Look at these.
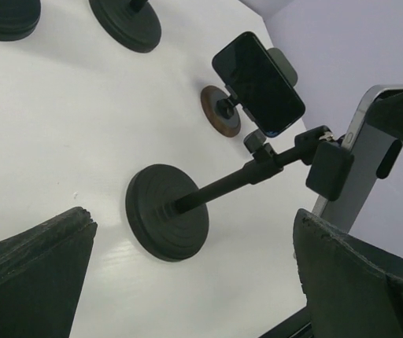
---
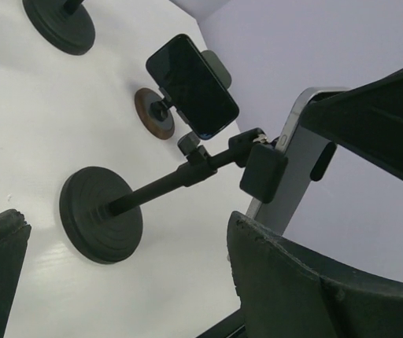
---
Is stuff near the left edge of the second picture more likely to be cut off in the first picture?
no

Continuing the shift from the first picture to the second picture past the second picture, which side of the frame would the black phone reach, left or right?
left

